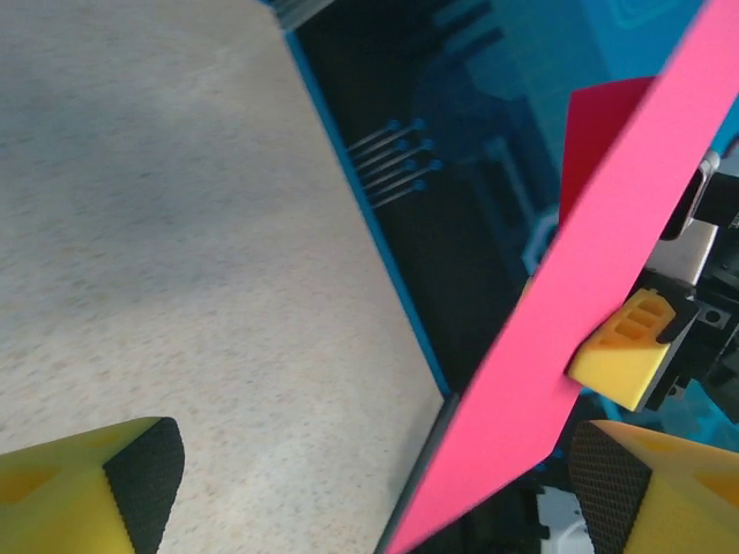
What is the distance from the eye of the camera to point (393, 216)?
797mm

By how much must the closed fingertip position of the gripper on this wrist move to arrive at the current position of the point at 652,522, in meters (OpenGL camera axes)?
(0.042, -0.003, 0.026)

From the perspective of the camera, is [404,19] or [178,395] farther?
[404,19]

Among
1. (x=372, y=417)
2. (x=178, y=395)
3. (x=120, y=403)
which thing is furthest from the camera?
(x=372, y=417)

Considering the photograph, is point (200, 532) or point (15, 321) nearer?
point (15, 321)

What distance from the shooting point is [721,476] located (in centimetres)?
6.8

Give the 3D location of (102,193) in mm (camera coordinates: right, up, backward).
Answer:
(-199, 62, -333)

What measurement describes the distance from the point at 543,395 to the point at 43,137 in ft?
1.160

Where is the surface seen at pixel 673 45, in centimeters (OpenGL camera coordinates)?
(41.5, 31.5, -60.6)

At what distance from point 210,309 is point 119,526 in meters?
0.327

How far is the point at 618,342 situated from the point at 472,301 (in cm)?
59.6

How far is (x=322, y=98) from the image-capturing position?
0.792 meters

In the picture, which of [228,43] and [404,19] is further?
[404,19]

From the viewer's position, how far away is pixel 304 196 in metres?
0.596

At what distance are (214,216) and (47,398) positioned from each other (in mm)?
220

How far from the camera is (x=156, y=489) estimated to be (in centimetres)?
8.4

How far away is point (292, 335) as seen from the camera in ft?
1.544

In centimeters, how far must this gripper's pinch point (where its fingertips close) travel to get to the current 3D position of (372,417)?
47.6

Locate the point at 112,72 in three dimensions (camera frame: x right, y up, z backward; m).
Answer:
(-0.221, 0.176, -0.383)

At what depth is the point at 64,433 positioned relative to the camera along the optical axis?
25.6 cm

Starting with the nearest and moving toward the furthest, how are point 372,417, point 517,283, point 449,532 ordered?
point 449,532 → point 372,417 → point 517,283

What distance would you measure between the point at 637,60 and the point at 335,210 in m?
0.476

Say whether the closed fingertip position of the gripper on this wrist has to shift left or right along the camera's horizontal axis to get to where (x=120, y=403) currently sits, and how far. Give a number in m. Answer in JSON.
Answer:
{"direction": "left", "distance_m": 0.163}

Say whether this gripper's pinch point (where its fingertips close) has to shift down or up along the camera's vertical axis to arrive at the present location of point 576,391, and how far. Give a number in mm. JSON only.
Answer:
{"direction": "down", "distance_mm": 23}

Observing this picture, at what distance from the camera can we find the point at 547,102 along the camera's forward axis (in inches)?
26.64

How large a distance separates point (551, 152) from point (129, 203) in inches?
23.32

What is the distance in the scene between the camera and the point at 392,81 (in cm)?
75.0
